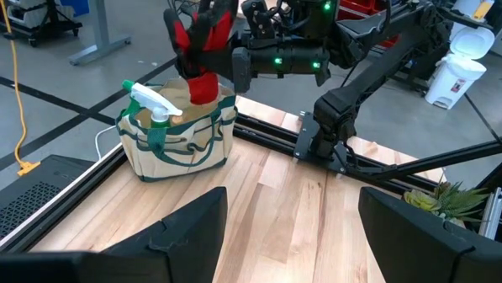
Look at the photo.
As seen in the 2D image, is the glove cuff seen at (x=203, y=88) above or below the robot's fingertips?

Above

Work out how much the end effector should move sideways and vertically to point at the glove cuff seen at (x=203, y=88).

Left by 0.125 metres, up by 0.004 metres

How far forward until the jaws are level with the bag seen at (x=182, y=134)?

Around 0.318 metres

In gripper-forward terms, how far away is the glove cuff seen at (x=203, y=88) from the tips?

Around 0.365 metres

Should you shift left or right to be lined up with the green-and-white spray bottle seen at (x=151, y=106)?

Left

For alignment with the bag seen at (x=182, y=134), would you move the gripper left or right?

Left

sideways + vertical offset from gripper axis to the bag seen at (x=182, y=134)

Left by 0.152 metres, down by 0.062 metres

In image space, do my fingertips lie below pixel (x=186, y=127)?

Yes

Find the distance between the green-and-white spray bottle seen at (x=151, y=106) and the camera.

Around 0.423 metres

